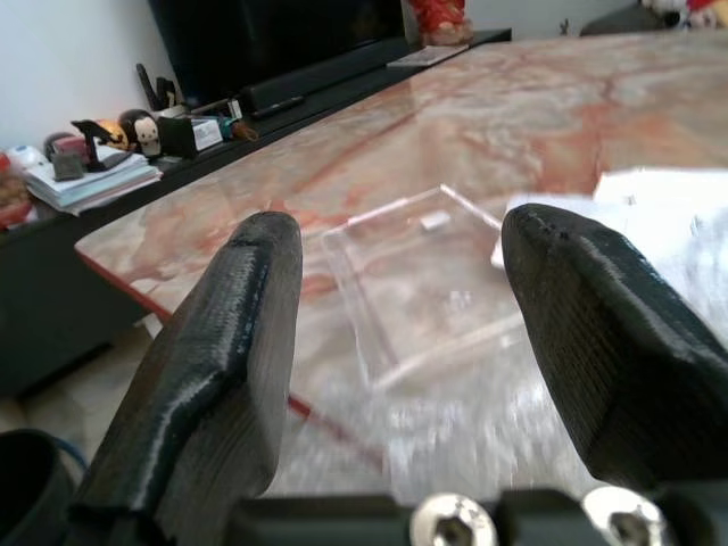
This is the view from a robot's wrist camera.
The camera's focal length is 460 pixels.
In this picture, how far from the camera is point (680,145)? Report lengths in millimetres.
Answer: Approx. 386 mm
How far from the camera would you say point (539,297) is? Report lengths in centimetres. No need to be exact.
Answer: Approx. 8 cm
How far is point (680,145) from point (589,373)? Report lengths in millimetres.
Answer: Approx. 416 mm
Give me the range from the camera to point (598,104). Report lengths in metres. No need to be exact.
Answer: Approx. 0.51 m
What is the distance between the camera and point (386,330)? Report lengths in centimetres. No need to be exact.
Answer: Approx. 26 cm
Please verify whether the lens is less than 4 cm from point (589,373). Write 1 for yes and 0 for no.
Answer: 0
